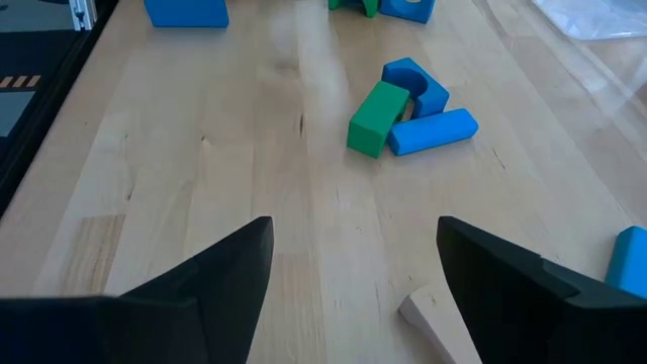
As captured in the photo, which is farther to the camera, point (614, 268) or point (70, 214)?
point (70, 214)

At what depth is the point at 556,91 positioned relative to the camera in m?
0.328

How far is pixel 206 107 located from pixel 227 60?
0.077 m

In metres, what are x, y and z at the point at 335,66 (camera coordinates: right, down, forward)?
(0.013, -0.123, 0.350)

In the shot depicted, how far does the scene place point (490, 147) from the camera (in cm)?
28.5

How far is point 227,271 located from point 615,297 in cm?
7.5

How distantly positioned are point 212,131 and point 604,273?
0.317 metres

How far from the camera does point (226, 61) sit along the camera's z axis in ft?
1.168

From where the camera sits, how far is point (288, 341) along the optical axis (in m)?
0.195

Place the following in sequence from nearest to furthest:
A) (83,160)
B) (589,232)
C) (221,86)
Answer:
(589,232) → (83,160) → (221,86)

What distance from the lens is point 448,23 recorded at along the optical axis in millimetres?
402

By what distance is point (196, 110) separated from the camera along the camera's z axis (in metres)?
0.310

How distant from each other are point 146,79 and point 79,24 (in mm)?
145

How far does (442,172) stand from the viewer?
268 mm

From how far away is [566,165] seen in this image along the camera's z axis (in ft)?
0.896

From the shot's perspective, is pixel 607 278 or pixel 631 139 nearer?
pixel 607 278

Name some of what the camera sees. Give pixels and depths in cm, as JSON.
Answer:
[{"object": "blue bar", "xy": [433, 131], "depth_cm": 27.5}, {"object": "green bar", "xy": [377, 119], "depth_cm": 26.3}]

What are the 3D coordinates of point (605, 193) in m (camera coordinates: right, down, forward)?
(0.223, 0.010, 0.257)
